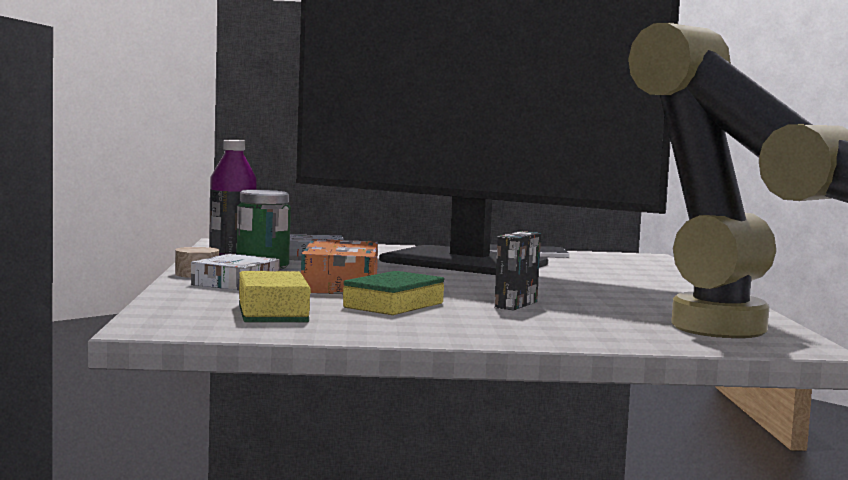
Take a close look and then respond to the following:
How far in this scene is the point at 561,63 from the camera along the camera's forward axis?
1.660 metres

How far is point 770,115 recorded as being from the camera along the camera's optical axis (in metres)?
1.244

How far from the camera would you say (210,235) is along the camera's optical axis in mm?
1663

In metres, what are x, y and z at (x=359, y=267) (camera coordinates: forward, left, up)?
(1.440, 0.079, -0.034)

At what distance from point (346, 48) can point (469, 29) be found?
0.689 ft

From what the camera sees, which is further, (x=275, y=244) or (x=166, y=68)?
(x=166, y=68)

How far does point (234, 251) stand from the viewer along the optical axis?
1.650m

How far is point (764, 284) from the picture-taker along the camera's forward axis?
409.6cm

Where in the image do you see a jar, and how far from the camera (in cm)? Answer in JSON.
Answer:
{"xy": [264, 225], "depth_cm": 159.0}

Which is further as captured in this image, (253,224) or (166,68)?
(166,68)

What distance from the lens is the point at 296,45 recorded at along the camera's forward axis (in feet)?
6.990

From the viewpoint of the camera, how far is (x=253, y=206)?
62.62 inches

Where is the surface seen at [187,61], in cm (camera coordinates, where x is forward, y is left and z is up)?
(507.8, 102.2, 77.1)

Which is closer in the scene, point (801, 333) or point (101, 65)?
point (801, 333)

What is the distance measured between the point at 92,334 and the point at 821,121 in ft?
9.139

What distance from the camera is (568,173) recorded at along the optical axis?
1.670 metres

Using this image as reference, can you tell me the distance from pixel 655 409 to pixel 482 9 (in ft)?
7.673

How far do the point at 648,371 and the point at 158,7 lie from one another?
13.642 ft
